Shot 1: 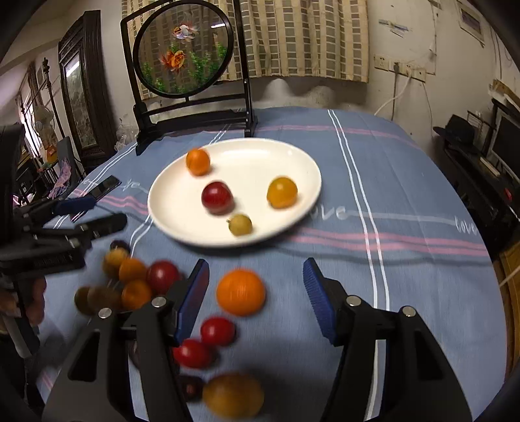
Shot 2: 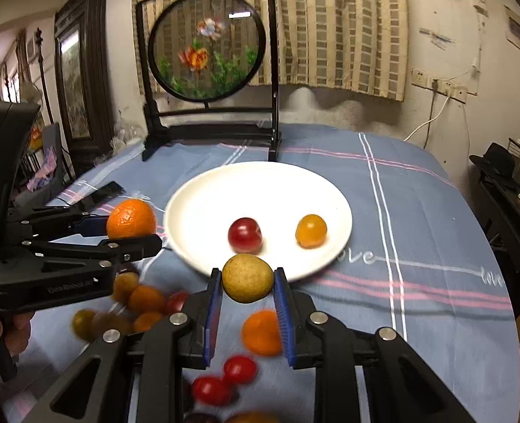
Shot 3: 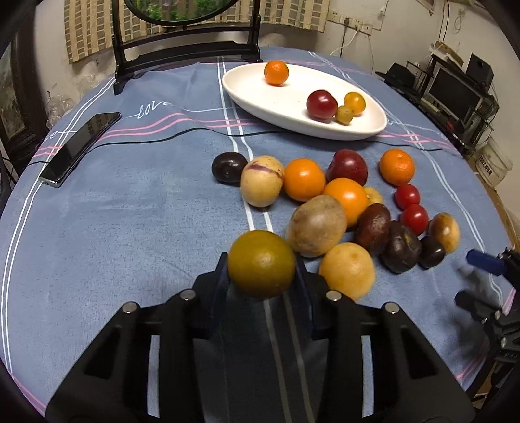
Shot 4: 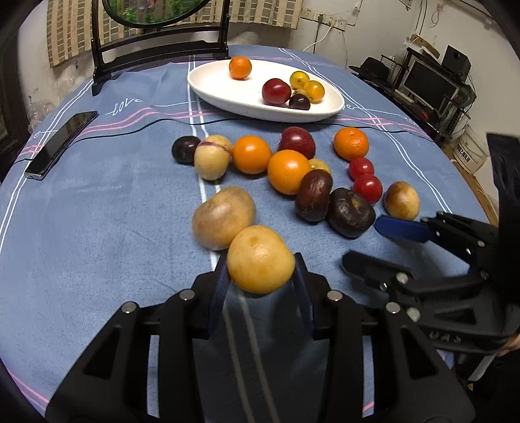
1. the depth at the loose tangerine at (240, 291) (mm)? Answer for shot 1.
About 154 millimeters
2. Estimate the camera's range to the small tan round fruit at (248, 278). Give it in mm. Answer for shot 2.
About 110 millimeters
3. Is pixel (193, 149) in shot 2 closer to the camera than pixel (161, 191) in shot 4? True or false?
False
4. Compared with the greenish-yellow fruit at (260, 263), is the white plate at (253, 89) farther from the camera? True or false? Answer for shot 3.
True
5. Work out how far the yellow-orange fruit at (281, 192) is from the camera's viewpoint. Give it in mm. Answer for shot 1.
About 245 millimeters
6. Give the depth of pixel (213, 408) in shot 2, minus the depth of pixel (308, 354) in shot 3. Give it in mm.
40 millimeters
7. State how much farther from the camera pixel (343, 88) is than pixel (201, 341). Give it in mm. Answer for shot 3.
About 212 millimeters
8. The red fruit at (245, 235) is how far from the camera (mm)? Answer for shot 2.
About 263 millimeters
